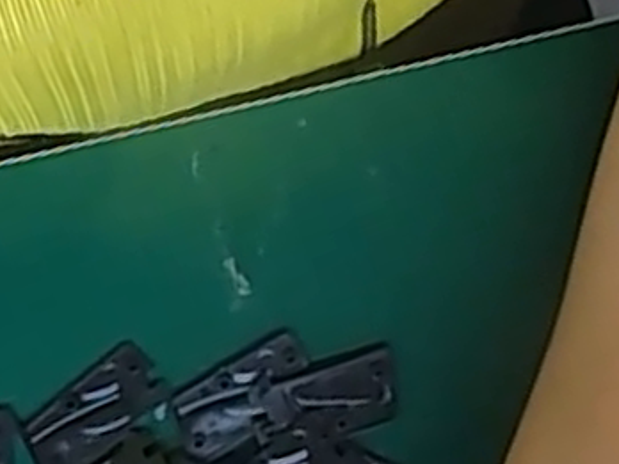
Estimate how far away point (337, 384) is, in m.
0.271
